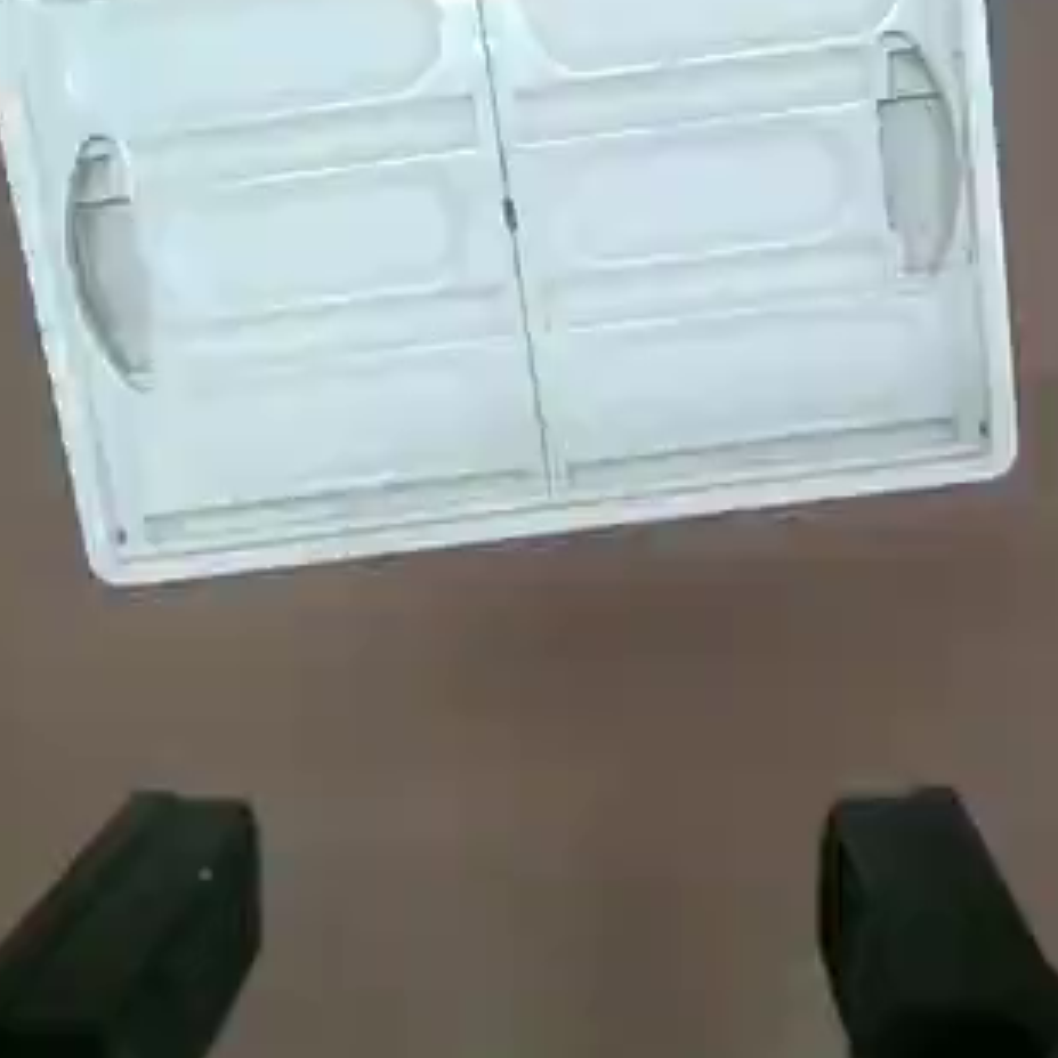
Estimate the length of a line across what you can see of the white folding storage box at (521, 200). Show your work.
Actual size ≈ 41.6 cm
Opposite edges: (28, 262), (993, 141)
Size in pixels = sqrt((993 - 28)^2 + (262 - 141)^2) = 973 px
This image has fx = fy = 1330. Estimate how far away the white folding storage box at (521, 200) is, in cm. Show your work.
Distance = focal length * actual size / size in pixels = 1330 * 41.6 / 973 = 56.9 cm
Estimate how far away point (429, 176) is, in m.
0.571
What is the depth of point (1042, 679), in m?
0.646
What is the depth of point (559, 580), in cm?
63.5
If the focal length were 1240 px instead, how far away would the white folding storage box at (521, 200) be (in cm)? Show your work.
Distance = focal length * actual size / size in pixels = 1240 * 41.6 / 973 = 53.0 cm
